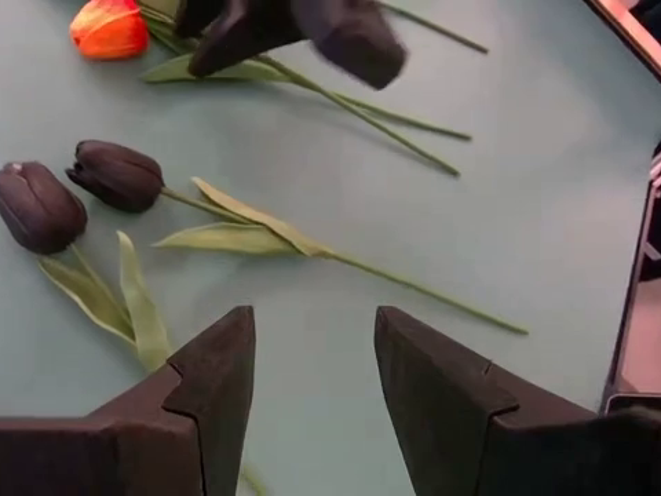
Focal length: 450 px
Is the black flower at x=43, y=212 found on the right side of the jaws from the camera's view? Write 1 for yes and 0 for no.
0

If we only count the gripper's forward direction, how far is the black flower at x=43, y=212 from the fingertips? Report lengths in inches.
3.8

Where is the orange flower at x=106, y=29 left-right relative to the gripper fingers, and how far? Report lengths in inches. Positive means right.
-4.3

how far r the fingers from the stem at x=339, y=256
Report lengths in inches.
7.0

How far does the camera sit from the orange flower at x=106, y=29? Report lengths in inches.
10.0

Up or down, going by the wrist camera, to point the end effector at the orange flower at x=106, y=29?
up

